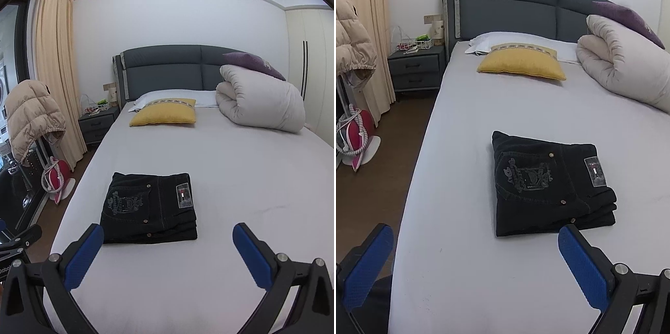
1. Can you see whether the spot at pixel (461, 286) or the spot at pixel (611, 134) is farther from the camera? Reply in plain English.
The more distant is the spot at pixel (611, 134).
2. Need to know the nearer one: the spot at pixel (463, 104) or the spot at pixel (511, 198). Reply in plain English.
Pretty sure it's the spot at pixel (511, 198).
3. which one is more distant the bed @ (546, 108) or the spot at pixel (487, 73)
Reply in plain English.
The spot at pixel (487, 73) is the more distant one.
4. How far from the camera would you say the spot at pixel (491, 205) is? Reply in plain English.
That's 30.1 cm.
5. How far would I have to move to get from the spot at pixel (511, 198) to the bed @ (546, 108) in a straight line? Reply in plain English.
Approximately 38.1 cm.
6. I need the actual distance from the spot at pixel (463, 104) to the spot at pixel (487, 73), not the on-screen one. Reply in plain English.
Estimated: 35.3 cm.
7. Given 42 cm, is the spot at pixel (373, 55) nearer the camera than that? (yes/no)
no
